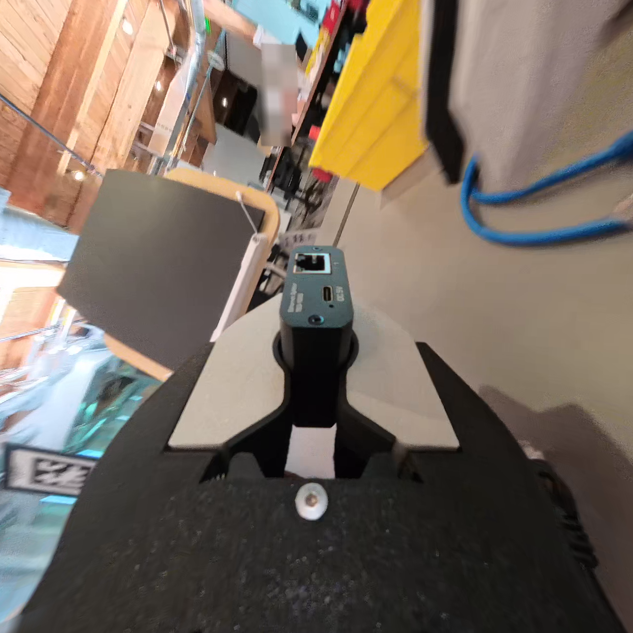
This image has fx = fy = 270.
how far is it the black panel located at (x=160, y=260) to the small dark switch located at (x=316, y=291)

Approximately 0.455 m

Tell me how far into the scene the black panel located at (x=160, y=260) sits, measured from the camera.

Approximately 0.445 m

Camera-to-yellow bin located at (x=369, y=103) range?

Approximately 0.244 m

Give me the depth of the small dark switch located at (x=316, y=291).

Approximately 0.083 m

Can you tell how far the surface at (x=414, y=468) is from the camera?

Approximately 0.059 m

